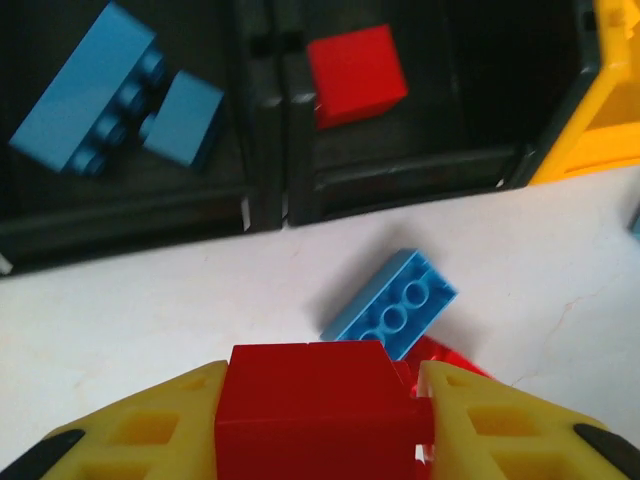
### How long is the long blue brick at (103, 79) physically? Round it.
6 cm

### If I drew a straight line from the small blue brick at (407, 294) to the red lego at (358, 77), how long would it be? Round it.
10 cm

### The small blue brick at (407, 294) vs the long blue brick at (103, 79), which is nearer the lens?
The long blue brick

